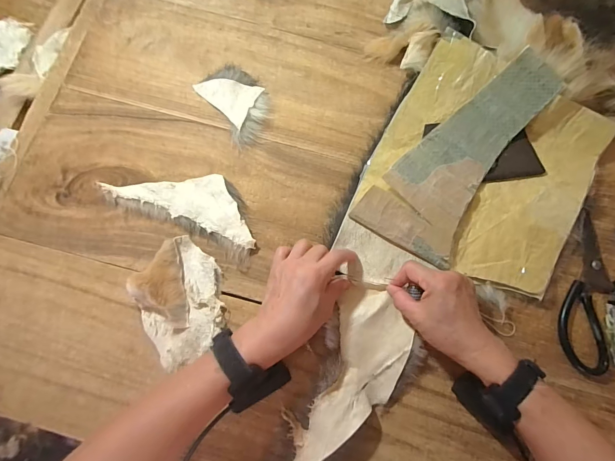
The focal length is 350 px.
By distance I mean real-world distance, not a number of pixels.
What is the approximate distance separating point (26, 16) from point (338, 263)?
2.276 ft

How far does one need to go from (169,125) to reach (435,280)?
16.95 inches

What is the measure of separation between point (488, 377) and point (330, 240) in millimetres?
240

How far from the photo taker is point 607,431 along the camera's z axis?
38.0 cm

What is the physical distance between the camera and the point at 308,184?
1.602 feet

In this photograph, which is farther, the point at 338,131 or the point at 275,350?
the point at 338,131

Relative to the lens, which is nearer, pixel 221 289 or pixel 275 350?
pixel 275 350

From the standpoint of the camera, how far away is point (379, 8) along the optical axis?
0.543 metres

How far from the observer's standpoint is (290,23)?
1.790 ft

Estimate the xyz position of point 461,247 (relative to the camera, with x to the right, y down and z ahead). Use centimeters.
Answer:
(20.2, 2.2, 43.4)

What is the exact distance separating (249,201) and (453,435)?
1.284 feet

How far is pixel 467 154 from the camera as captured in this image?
45.7cm

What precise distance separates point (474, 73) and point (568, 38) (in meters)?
0.116

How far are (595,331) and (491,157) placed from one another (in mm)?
258

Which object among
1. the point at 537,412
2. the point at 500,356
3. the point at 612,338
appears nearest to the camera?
the point at 537,412

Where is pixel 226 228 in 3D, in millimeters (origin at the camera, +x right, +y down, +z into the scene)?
(-104, -2, 470)

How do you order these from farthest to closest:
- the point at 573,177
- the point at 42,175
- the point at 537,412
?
1. the point at 42,175
2. the point at 573,177
3. the point at 537,412

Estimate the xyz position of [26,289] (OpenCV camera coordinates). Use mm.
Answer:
(-360, 76, 485)

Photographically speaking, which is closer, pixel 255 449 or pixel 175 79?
pixel 255 449

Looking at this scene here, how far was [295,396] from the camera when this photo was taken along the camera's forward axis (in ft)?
1.380

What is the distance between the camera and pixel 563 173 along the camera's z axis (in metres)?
0.443

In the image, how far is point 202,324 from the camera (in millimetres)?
446

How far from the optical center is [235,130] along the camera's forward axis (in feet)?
1.675
